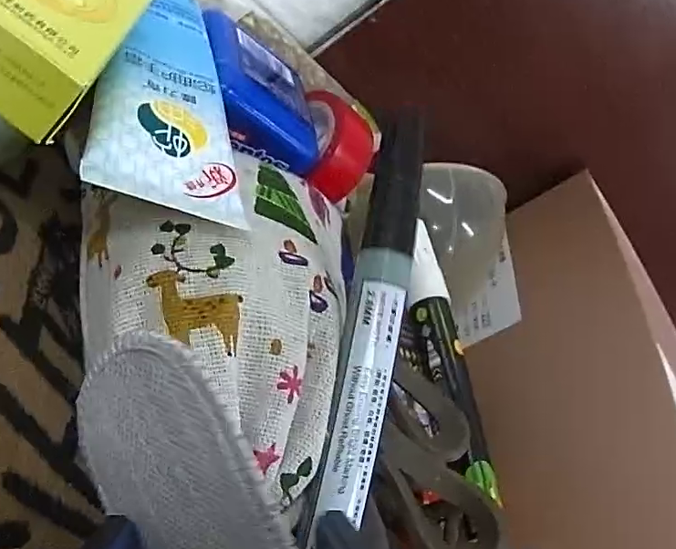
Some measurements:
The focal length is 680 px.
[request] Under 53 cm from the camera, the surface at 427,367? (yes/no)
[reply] yes
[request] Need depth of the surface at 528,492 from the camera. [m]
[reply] The camera sees the surface at 528,492 at a depth of 0.262 m.
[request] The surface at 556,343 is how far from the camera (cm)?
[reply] Looking through the camera, the surface at 556,343 is about 30.8 cm away.
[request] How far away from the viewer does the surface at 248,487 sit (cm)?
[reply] The surface at 248,487 sits 12.2 cm from the camera.
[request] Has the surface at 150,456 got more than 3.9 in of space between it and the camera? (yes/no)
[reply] yes
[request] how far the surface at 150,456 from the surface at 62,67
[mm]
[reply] The actual distance between the surface at 150,456 and the surface at 62,67 is close to 85 mm.
